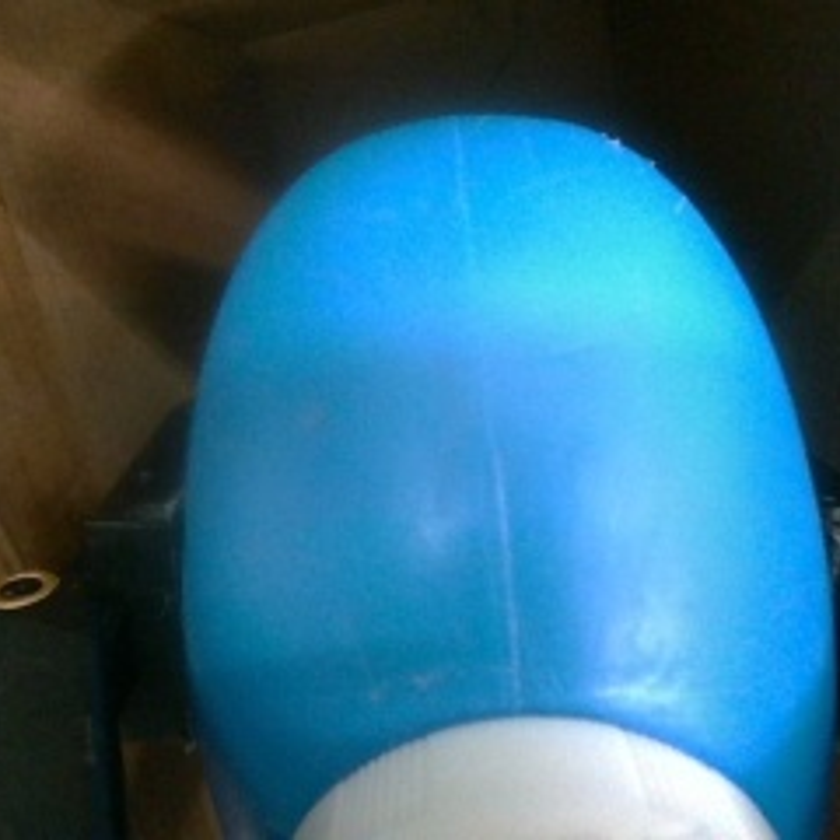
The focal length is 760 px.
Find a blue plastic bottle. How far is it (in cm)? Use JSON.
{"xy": [505, 540], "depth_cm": 6.6}
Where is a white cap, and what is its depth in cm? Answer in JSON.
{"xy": [523, 778], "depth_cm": 5.7}
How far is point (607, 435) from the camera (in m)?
0.07
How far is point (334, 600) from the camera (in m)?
0.07
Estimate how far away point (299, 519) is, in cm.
7.0
